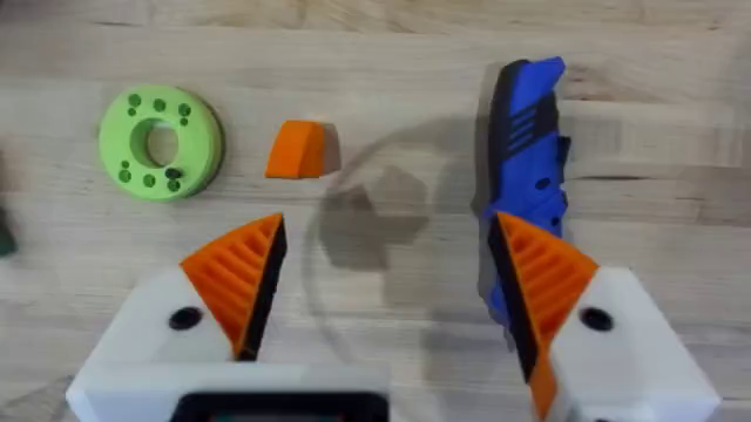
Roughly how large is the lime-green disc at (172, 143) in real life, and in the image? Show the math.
Real size ≈ 9.1 cm
Endpoints: (100, 143), (222, 143)
Size in pixels = 222 - 100 = 122 px
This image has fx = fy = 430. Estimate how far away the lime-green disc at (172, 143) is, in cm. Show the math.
Depth = focal length * real size / size in pixels = 430 * 9.1 / 122 = 32.1 cm
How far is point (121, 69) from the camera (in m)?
0.339
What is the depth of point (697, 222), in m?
0.334
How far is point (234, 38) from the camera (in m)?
0.335
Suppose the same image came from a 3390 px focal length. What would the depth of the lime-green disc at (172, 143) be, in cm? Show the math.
Depth = focal length * real size / size in pixels = 3390 * 9.1 / 122 = 252.9 cm
